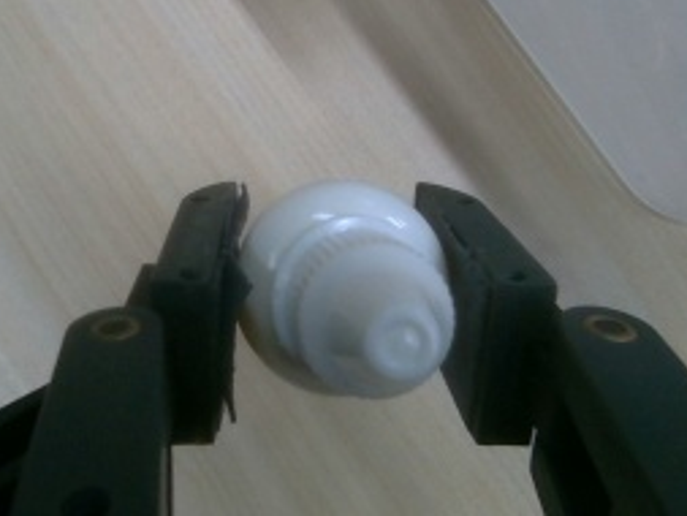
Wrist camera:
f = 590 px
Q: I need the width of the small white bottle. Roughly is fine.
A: 0.03 m
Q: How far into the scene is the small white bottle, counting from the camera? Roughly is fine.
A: 0.07 m
